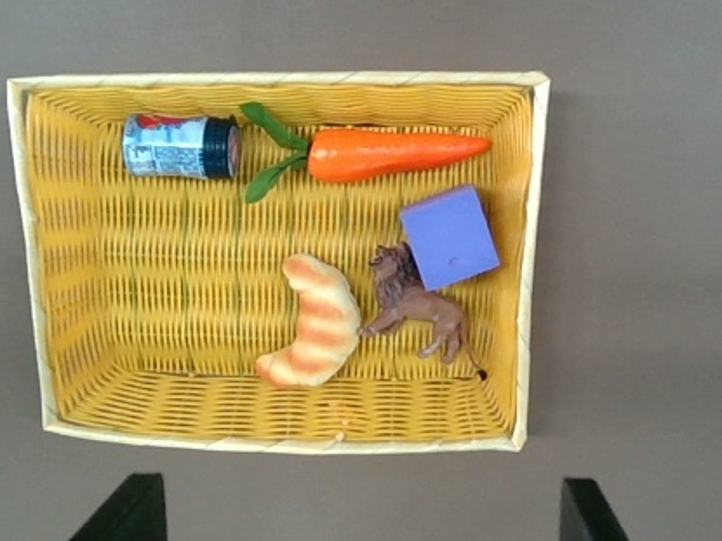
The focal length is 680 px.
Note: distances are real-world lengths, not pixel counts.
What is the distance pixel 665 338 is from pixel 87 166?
50.6 centimetres

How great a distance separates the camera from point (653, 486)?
23.35 inches

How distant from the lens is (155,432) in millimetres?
563

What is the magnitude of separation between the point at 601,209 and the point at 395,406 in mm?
237

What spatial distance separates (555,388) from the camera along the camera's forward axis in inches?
22.90

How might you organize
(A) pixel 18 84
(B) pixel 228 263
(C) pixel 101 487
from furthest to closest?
(C) pixel 101 487 > (B) pixel 228 263 > (A) pixel 18 84

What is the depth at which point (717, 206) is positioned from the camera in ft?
1.759

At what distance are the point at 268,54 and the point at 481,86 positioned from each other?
18.0 centimetres

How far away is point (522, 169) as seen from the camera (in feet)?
1.623

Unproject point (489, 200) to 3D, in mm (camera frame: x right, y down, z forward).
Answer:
(106, -57, 544)

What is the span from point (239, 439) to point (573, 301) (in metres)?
0.298

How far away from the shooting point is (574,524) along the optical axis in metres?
0.133

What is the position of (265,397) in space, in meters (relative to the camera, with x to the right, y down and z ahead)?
(-0.080, 0.107, 0.583)

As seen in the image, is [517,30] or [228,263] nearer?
[517,30]

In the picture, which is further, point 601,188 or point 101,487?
point 101,487

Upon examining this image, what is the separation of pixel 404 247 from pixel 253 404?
0.606ft

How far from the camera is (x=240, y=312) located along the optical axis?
58.9 centimetres

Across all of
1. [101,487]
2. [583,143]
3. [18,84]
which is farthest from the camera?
[101,487]

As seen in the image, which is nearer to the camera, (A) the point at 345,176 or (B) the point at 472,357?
(A) the point at 345,176

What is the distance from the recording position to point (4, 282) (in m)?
0.607

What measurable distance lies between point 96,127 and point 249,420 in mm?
268

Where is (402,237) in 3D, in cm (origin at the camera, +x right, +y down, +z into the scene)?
(3.5, -2.8, 56.0)

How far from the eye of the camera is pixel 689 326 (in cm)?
55.9
